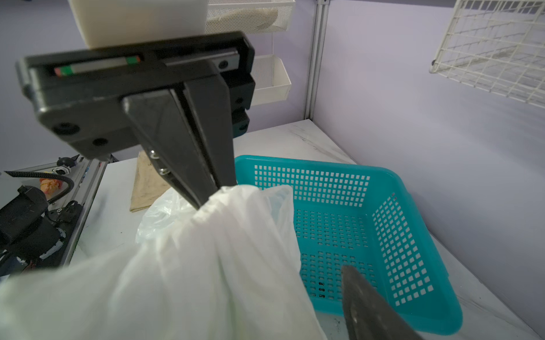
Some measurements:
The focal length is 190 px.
Input: does the camera sit more than 0.81 metres from the point at column 465, row 214
Output: nope
Input: how far away is the point at column 217, row 44 from the camera in this shot
(in metres) Just the number.
Output: 0.105
Input: What's nearer the camera in this picture, the point at column 336, row 285 or the point at column 45, row 14?
Output: point at column 336, row 285
Input: The point at column 208, row 309 is it farther from camera than the point at column 460, row 143?
Output: nope
Input: how far away is the point at column 97, row 128 from the camera in this shot
(in metres) Just the number.
Output: 0.085
